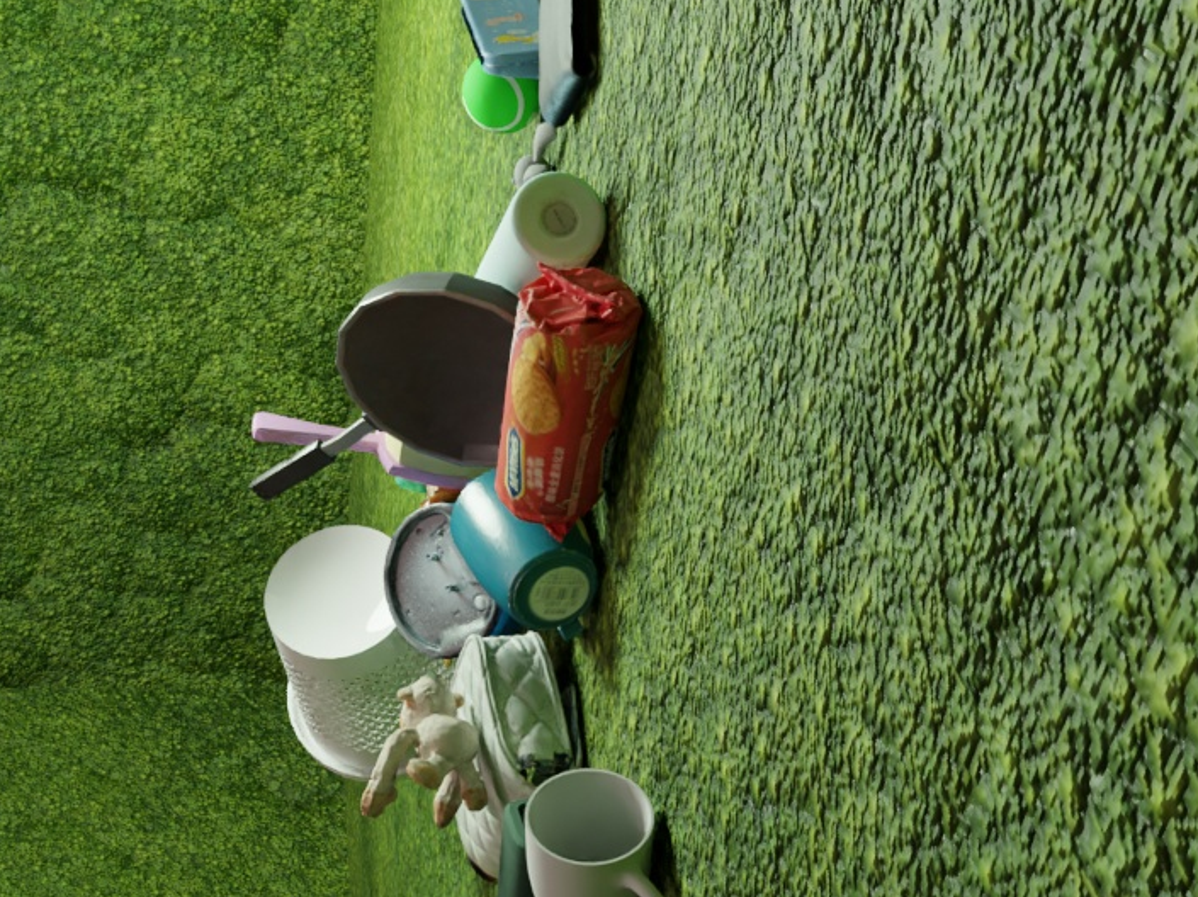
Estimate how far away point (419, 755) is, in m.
1.051
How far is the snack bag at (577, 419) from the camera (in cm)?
96.9
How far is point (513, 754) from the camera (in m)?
1.113
